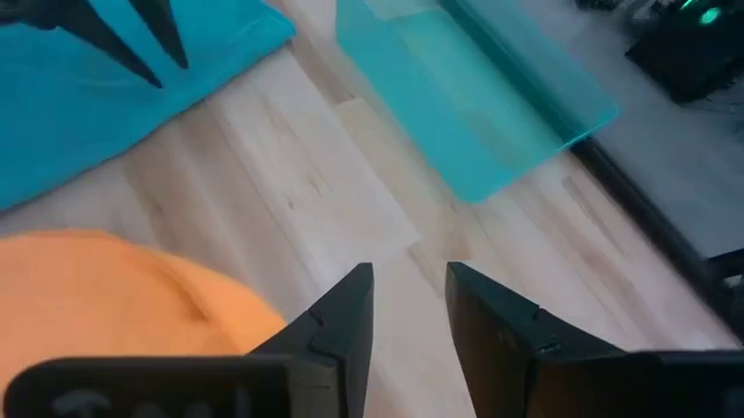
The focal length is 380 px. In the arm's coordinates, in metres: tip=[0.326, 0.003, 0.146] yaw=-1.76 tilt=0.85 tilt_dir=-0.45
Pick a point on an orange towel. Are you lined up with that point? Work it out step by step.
Orange towel: at (105, 297)
Spot straight below the gripper: (320, 343)
Offset right in the picture: about -0.134 m
Offset up in the picture: about 0.020 m
Picture right, in the arm's axes = (cos(yaw), sin(yaw)) = (cos(-1.76), sin(-1.76)) = (-0.188, -0.982)
Picture up, in the arm's axes = (-sin(yaw), cos(yaw)) = (0.982, -0.188)
Move = offset right * picture right + offset up * picture up = -0.134 * (-0.188, -0.982) + 0.020 * (0.982, -0.188) = (0.045, 0.128) m
New position = tip + move = (0.326, 0.003) + (0.045, 0.128) = (0.371, 0.131) m
Length of the move = sqrt(0.045^2 + 0.128^2) = 0.136 m
Lined up (within 0.02 m)? 0.136 >= 0.02, so no
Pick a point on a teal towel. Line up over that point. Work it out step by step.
Teal towel: at (81, 108)
Spot straight below the gripper: (320, 343)
Offset right in the picture: about -0.190 m
Offset up in the picture: about 0.160 m
Picture right, in the arm's axes = (cos(yaw), sin(yaw)) = (cos(-1.76), sin(-1.76)) = (-0.188, -0.982)
Picture up, in the arm's axes = (-sin(yaw), cos(yaw)) = (0.982, -0.188)
Move = offset right * picture right + offset up * picture up = -0.190 * (-0.188, -0.982) + 0.160 * (0.982, -0.188) = (0.193, 0.157) m
New position = tip + move = (0.326, 0.003) + (0.193, 0.157) = (0.519, 0.160) m
Length of the move = sqrt(0.193^2 + 0.157^2) = 0.249 m
Lined up before moving (within 0.02 m)? 0.249 >= 0.02, so no
